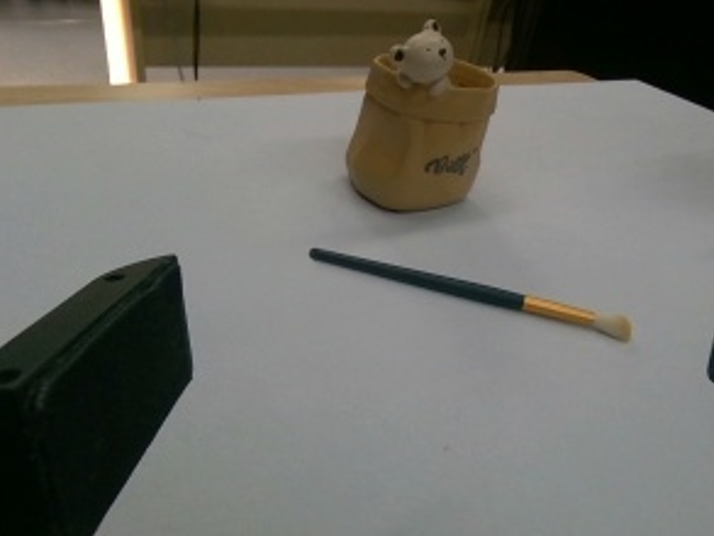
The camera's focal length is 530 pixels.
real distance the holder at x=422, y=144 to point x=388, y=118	2.4 cm
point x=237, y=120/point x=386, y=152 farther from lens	point x=237, y=120
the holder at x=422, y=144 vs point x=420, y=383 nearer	point x=420, y=383
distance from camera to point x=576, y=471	18.7 cm
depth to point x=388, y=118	29.5 cm
